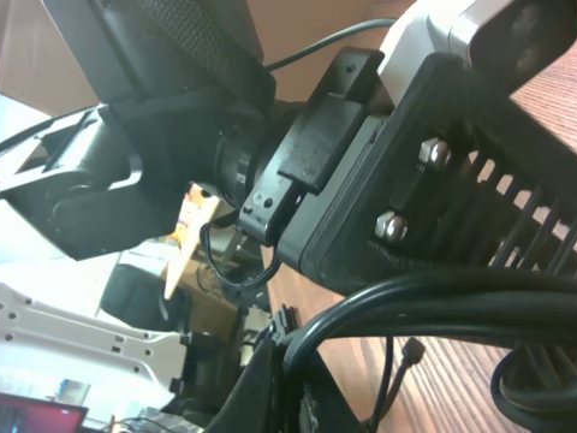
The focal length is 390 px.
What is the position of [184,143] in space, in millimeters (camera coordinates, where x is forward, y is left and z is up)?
(166, 44, 31)

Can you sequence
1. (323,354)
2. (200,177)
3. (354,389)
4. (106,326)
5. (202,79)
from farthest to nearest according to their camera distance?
(323,354) > (354,389) > (106,326) > (200,177) > (202,79)

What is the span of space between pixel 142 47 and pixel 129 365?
0.316 m

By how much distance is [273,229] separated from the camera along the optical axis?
11.0 centimetres

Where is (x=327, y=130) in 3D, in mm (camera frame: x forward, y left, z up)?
(111, -11, 25)

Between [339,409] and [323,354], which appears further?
[323,354]

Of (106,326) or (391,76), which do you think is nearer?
(391,76)

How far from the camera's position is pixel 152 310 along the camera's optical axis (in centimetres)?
243.1

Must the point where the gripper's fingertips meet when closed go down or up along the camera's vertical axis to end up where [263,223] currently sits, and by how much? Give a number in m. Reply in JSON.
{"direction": "up", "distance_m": 0.033}

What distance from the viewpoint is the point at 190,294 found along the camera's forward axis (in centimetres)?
256.7

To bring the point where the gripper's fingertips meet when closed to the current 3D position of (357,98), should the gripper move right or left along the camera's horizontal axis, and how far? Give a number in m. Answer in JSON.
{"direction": "right", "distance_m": 0.020}

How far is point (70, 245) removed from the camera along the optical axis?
0.189 meters

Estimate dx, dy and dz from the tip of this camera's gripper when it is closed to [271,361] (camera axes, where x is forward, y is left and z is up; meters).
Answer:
(-0.017, 0.003, 0.006)

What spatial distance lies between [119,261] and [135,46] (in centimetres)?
264.5

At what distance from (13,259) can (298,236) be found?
0.199 meters

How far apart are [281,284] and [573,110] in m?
0.466

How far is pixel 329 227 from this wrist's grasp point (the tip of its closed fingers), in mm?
33

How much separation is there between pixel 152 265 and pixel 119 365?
2293mm

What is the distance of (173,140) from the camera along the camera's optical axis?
0.165 metres

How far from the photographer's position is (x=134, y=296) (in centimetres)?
245.7

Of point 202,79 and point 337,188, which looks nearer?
point 337,188

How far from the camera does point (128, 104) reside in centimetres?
15.8

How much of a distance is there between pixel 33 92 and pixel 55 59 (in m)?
0.091

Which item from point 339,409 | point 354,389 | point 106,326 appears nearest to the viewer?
point 339,409

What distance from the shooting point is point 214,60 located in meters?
0.145

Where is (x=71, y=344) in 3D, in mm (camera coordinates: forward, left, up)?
(347, 195, -115)

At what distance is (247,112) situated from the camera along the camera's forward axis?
156 millimetres
